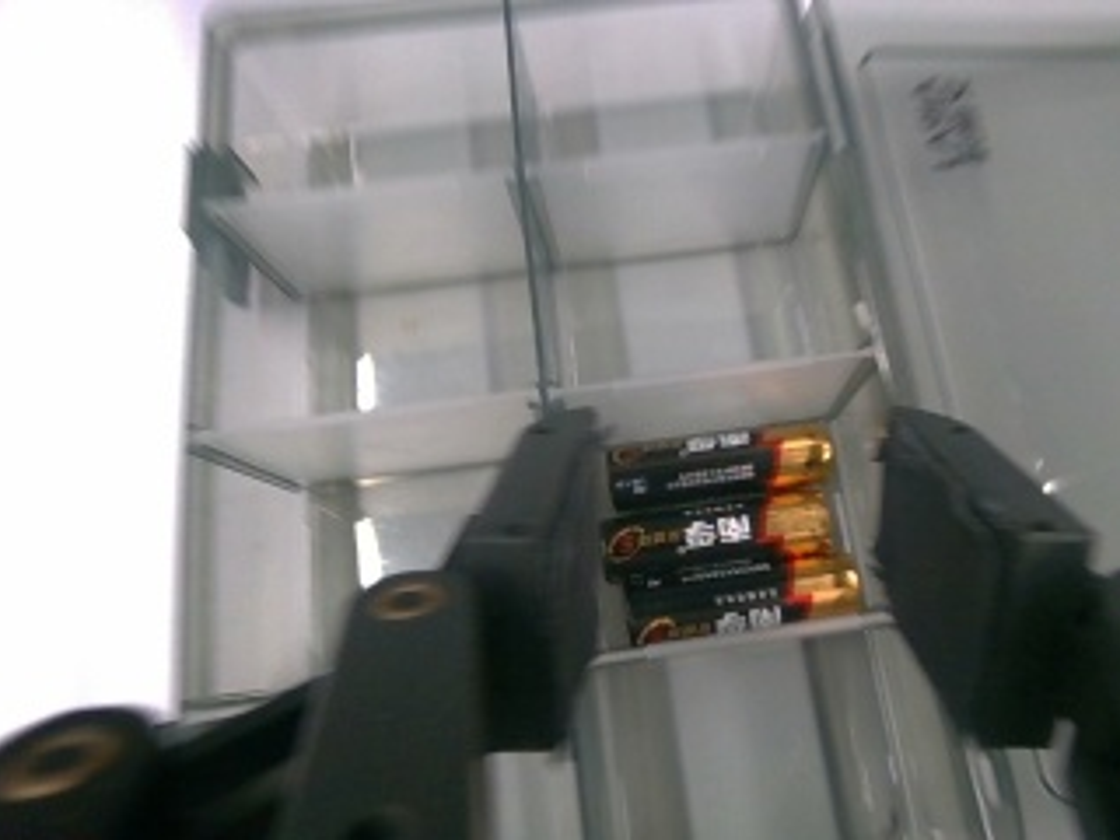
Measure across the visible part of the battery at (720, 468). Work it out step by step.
Physical size ≈ 1.3 cm
Edges: (716, 436), (724, 495)
Size in pixels = √((724 - 716)² + (495 - 436)²) = 60 px
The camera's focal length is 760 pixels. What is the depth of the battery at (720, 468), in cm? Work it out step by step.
Depth = focal length × physical size / size in pixels = 760 × 1.3 / 60 = 16.5 cm
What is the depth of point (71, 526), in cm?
17.5
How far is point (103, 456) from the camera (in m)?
0.180
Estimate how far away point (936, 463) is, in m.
0.086
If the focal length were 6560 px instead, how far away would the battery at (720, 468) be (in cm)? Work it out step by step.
Depth = focal length × physical size / size in pixels = 6560 × 1.3 / 60 = 142.1 cm
